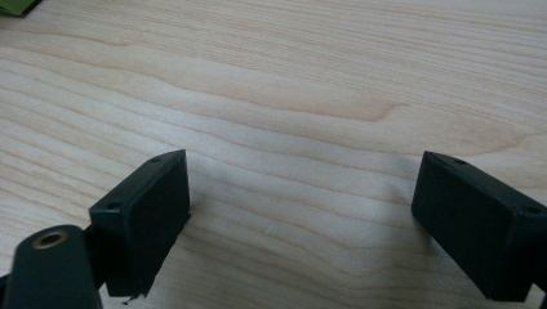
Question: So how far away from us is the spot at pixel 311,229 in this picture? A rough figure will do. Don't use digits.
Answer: ninety-seven millimetres

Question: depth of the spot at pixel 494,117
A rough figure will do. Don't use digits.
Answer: one hundred eighteen millimetres

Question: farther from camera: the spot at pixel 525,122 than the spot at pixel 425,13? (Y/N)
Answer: N

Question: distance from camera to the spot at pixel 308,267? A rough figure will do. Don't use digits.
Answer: ninety-two millimetres

